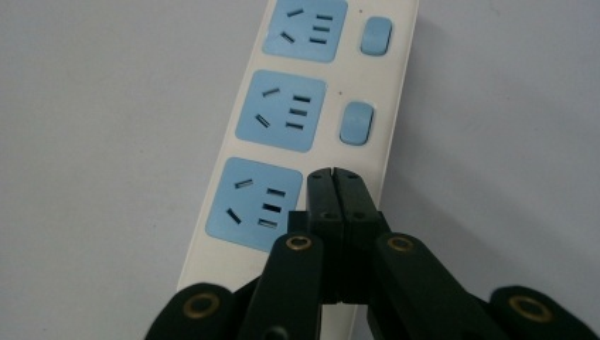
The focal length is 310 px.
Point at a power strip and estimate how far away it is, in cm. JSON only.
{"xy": [316, 112], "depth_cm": 12.9}
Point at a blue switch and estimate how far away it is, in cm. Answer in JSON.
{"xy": [358, 109], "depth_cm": 12.6}
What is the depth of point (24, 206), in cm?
17.5
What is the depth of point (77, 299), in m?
0.158
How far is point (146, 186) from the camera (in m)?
0.166
